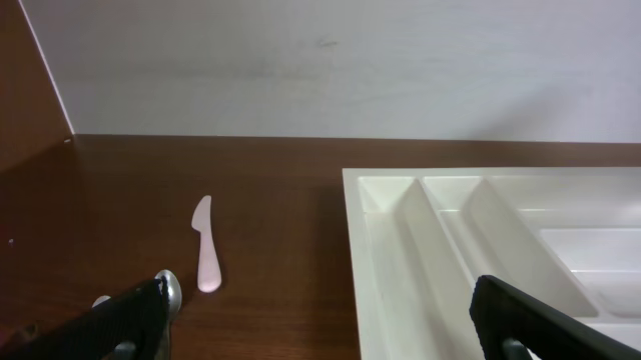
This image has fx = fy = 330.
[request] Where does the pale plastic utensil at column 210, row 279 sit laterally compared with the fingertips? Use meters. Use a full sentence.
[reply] Taken left-right from the claw, the pale plastic utensil at column 210, row 279 is located 0.105 m to the left.
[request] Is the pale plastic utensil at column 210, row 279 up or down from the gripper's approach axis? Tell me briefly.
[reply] Move down.
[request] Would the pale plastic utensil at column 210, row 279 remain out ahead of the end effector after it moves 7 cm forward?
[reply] Yes.
